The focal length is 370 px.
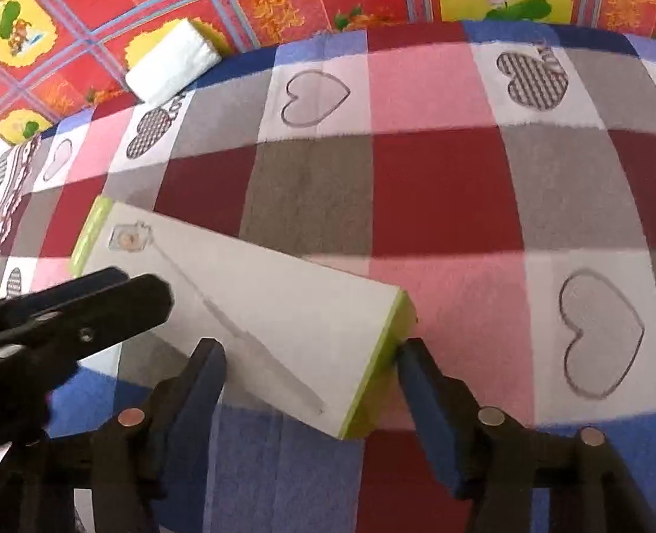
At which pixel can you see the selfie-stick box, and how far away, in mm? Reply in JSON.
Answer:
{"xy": [247, 304], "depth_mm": 128}

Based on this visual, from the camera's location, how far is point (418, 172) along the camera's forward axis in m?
0.18

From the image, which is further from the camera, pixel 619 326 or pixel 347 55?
pixel 347 55

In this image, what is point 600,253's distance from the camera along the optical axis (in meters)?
0.14

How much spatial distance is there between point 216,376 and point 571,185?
0.602ft

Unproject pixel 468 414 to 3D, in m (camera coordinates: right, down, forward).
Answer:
(0.034, 0.035, 0.078)

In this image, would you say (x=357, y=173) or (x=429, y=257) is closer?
(x=429, y=257)

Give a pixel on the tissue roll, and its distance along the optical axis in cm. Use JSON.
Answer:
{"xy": [172, 57], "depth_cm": 24.8}

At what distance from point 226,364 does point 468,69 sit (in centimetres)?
21.9

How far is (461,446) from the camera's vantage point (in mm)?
69

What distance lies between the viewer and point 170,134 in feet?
0.83

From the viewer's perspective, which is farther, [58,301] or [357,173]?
[357,173]

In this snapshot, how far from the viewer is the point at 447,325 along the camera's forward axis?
0.500ft

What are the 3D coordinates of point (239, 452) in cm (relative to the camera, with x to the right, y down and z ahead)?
(-4.1, 8.8, 15.4)

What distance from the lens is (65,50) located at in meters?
0.25

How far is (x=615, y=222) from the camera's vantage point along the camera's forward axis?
0.14 m

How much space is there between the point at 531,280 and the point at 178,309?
153mm

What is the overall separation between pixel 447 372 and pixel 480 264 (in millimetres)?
51

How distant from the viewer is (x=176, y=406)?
7.9 centimetres

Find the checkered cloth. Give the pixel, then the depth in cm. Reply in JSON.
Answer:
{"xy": [431, 209], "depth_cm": 17.4}
